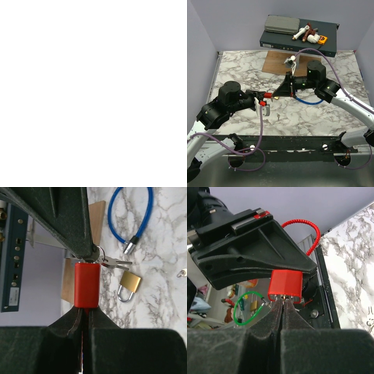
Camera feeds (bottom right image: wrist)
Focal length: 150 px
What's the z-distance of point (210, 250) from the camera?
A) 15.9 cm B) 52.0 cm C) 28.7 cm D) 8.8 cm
A
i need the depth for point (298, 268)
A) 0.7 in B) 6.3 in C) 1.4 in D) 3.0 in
B
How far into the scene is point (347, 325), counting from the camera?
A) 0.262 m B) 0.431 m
B
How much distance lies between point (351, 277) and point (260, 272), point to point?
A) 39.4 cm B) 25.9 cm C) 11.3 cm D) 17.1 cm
A
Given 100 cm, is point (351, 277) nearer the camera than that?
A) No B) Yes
B
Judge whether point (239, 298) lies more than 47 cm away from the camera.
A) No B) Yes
B
